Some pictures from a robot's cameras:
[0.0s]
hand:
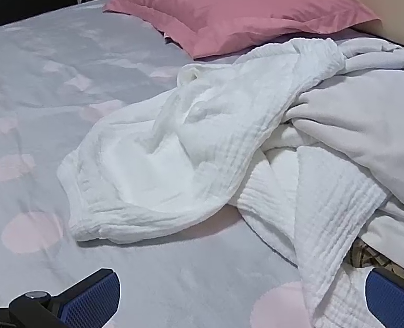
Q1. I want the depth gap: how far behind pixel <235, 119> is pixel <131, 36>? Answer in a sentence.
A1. The range offset of pixel <131, 36> beyond pixel <235, 119> is 59.2 centimeters.

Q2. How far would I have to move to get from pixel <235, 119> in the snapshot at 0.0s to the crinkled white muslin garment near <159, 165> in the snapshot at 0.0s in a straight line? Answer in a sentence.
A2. Going straight from pixel <235, 119> in the snapshot at 0.0s to the crinkled white muslin garment near <159, 165> in the snapshot at 0.0s covers 10.4 centimeters.

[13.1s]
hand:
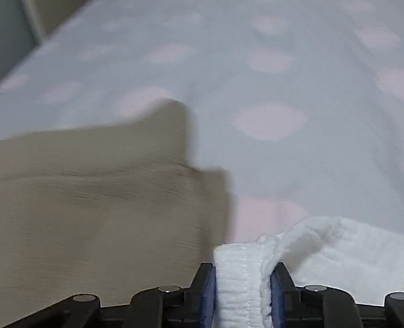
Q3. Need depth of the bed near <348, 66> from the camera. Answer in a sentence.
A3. The distance from the camera to the bed near <348, 66> is 47.6 centimeters.

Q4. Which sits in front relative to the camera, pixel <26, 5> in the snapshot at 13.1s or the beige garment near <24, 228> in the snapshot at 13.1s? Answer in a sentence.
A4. Between pixel <26, 5> in the snapshot at 13.1s and the beige garment near <24, 228> in the snapshot at 13.1s, the lens is nearest to the beige garment near <24, 228> in the snapshot at 13.1s.

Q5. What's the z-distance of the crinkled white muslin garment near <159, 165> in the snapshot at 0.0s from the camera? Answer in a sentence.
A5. From the lens, the crinkled white muslin garment near <159, 165> in the snapshot at 0.0s is about 43.2 centimeters away.

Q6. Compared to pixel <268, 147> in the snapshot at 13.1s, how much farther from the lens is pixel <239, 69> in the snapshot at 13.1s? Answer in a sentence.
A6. From the viewpoint, pixel <239, 69> in the snapshot at 13.1s is farther than pixel <268, 147> in the snapshot at 13.1s by approximately 14.2 centimeters.

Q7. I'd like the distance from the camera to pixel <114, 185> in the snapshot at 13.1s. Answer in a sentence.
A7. Pixel <114, 185> in the snapshot at 13.1s lies at roughly 26.1 centimeters from the camera.

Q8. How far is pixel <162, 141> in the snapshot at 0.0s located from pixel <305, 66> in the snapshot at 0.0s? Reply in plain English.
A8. Straight-line distance, pixel <162, 141> in the snapshot at 0.0s to pixel <305, 66> in the snapshot at 0.0s: 18.0 centimeters.

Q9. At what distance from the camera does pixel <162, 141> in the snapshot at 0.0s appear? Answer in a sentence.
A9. The range from the camera to pixel <162, 141> in the snapshot at 0.0s is 44.8 centimeters.

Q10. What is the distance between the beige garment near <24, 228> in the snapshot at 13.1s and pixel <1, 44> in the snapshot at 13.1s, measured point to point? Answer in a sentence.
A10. The vector from the beige garment near <24, 228> in the snapshot at 13.1s to pixel <1, 44> in the snapshot at 13.1s has a length of 168.2 centimeters.

